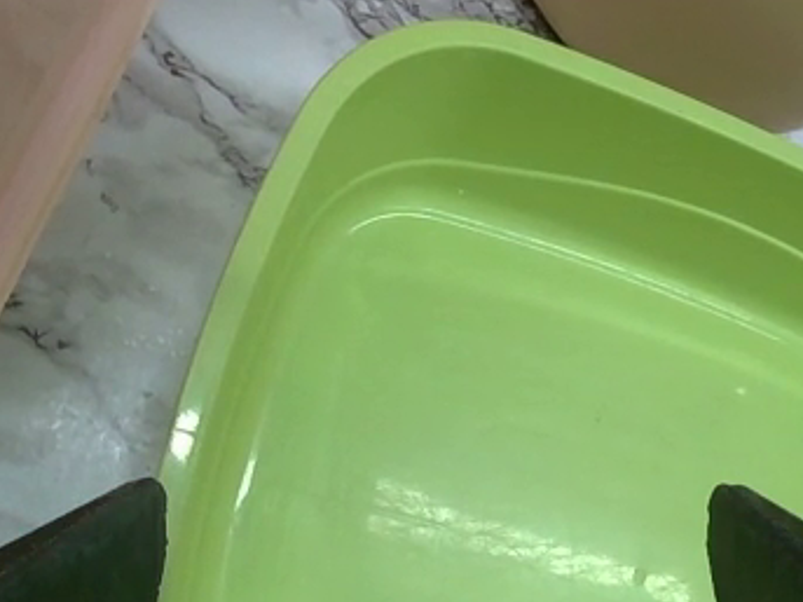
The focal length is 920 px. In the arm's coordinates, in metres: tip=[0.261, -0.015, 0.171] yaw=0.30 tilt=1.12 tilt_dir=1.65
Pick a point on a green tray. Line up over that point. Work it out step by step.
Green tray: at (539, 301)
Going straight down, the gripper lands at: (251, 537)
Offset right in the image ≈ 0.103 m
Offset up in the image ≈ 0.089 m
Image right, in the arm's axes = (cos(yaw), sin(yaw)) = (cos(0.30), sin(0.30)) = (0.955, 0.296)
Image up, in the arm's axes = (-sin(yaw), cos(yaw)) = (-0.296, 0.955)
Move = offset right × image right + offset up × image up = 0.103 × (0.955, 0.296) + 0.089 × (-0.296, 0.955) = (0.072, 0.115) m
New position = tip + move = (0.261, -0.015) + (0.072, 0.115) = (0.333, 0.100) m
Length of the move = √(0.072² + 0.115²) = 0.136 m
Already lined up (within 0.02 m)? 0.136 ≥ 0.02, so no
